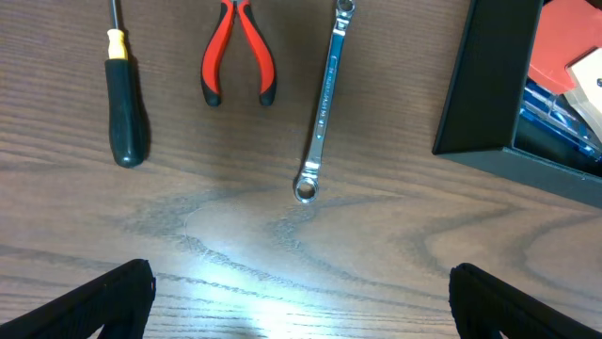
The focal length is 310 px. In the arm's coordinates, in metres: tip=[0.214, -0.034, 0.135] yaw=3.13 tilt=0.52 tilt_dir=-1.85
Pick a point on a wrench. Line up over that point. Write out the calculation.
Wrench: pixel (306, 182)
Going straight down, the gripper lands at: (273, 221)
Offset right in the picture: about 0.025 m
Offset up in the picture: about 0.031 m
Picture right, in the arm's axes = (cos(yaw), sin(yaw)) = (cos(3.13), sin(3.13)) = (-1.000, 0.012)
Picture up, in the arm's axes = (-sin(yaw), cos(yaw)) = (-0.012, -1.000)
Move = offset right * picture right + offset up * picture up = 0.025 * (-1.000, 0.012) + 0.031 * (-0.012, -1.000) = (-0.025, -0.031) m
New position = tip + move = (0.214, -0.034) + (-0.025, -0.031) = (0.189, -0.065) m
Length of the move = sqrt((-0.025)^2 + (-0.031)^2) = 0.040 m
Lined up already (within 0.02 m)? 0.040 >= 0.02, so no
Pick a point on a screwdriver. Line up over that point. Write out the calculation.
Screwdriver: pixel (126, 123)
Going straight down, the gripper lands at: (273, 221)
Offset right in the picture: about -0.103 m
Offset up in the picture: about 0.070 m
Picture right, in the arm's axes = (cos(yaw), sin(yaw)) = (cos(3.13), sin(3.13)) = (-1.000, 0.012)
Picture up, in the arm's axes = (-sin(yaw), cos(yaw)) = (-0.012, -1.000)
Move = offset right * picture right + offset up * picture up = -0.103 * (-1.000, 0.012) + 0.070 * (-0.012, -1.000) = (0.102, -0.071) m
New position = tip + move = (0.214, -0.034) + (0.102, -0.071) = (0.316, -0.105) m
Length of the move = sqrt(0.102^2 + (-0.071)^2) = 0.124 m
Lined up already (within 0.02 m)? 0.124 >= 0.02, so no
